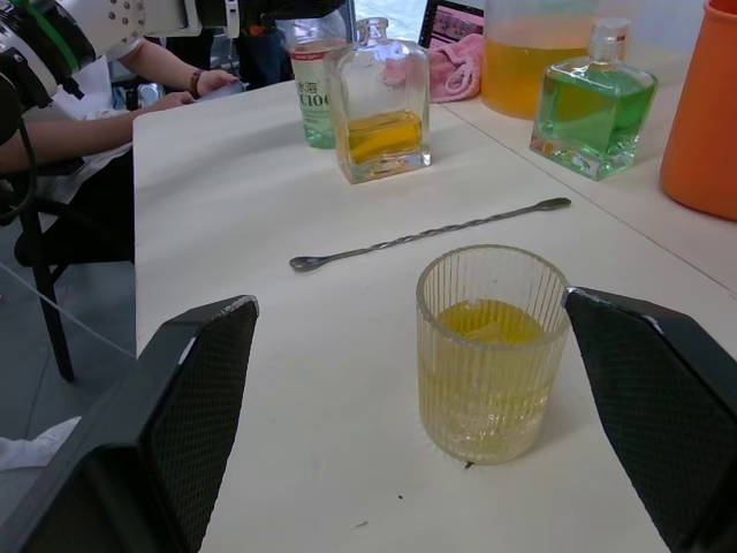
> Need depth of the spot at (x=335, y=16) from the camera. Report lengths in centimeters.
approximately 45.8 cm
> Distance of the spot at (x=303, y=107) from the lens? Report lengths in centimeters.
approximately 50.3 cm
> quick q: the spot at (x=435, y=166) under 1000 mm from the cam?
yes
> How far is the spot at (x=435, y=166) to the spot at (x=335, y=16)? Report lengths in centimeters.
approximately 18.3 cm
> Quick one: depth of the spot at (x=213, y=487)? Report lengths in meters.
approximately 0.076 m
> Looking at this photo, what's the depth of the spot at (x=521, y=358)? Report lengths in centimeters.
approximately 18.7 cm
